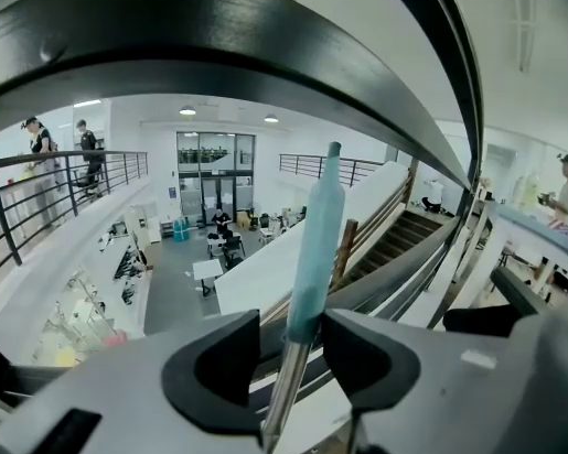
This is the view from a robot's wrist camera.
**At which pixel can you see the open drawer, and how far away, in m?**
The camera can't see the open drawer from here.

**Where in the image can you see the teal grip?**
column 317, row 251

**i need the depth for point column 213, row 249
(in m) Round it.**
5.2m

**i need the depth for point column 218, row 245
(in m) Round it.**
5.1m

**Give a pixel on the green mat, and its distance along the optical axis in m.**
I don't see the green mat anywhere in the frame.

